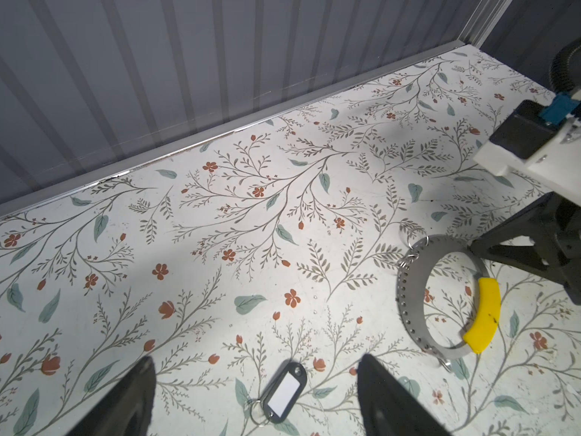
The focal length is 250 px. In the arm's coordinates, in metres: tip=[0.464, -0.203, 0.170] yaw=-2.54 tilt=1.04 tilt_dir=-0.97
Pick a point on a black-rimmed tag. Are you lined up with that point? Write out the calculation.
Black-rimmed tag: pixel (286, 388)
Spot straight below the gripper: (253, 388)
Error right in the image: about 0.029 m
Error up in the image: about 0.000 m
Image right, in the arm's axes = (cos(yaw), sin(yaw)) = (cos(-2.54), sin(-2.54)) = (-0.824, -0.566)
Image up, in the arm's axes = (-sin(yaw), cos(yaw)) = (0.566, -0.824)
Move = error right * image right + error up * image up = 0.029 * (-0.824, -0.566) + 0.000 * (0.566, -0.824) = (-0.024, -0.016) m
Goal = tip + move = (0.464, -0.203) + (-0.024, -0.016) = (0.440, -0.219) m
Length of the move = sqrt((-0.024)^2 + (-0.016)^2) = 0.029 m
Lined up (within 0.02 m)? 0.029 >= 0.02, so no
